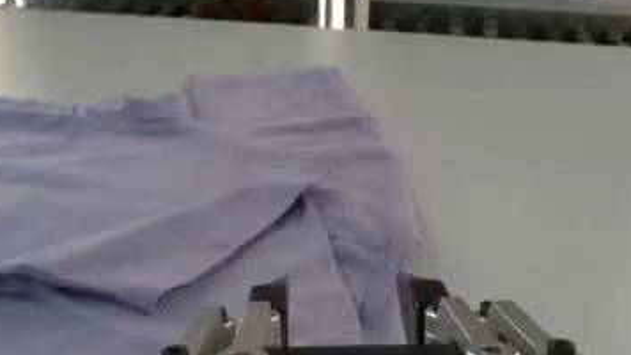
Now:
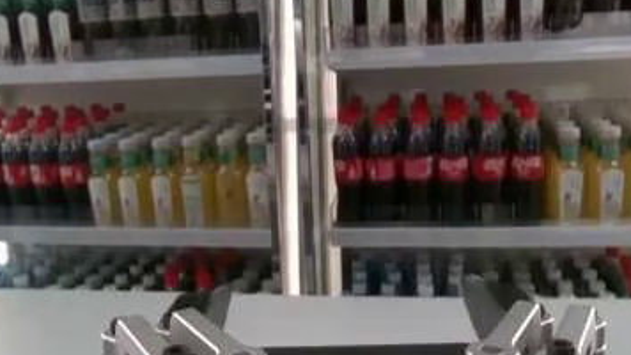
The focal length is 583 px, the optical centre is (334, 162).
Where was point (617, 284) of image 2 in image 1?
out of view
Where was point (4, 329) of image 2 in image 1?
[68, 43]
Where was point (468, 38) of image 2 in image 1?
out of view
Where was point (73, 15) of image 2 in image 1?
out of view
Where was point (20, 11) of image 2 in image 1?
out of view
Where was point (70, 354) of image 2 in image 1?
[142, 66]
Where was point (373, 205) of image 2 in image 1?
out of view
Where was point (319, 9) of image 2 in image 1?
out of view
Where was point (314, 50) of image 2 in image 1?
out of view
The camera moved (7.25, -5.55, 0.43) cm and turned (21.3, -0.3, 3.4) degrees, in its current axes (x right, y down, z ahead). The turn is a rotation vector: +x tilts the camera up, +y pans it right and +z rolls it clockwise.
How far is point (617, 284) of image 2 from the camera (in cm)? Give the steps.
Match in image 1: out of view, so can't triangulate
Depth by eye ≈ 115.6 cm
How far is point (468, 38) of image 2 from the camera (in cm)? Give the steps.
Match in image 1: out of view, so can't triangulate
Depth by eye ≈ 114.5 cm
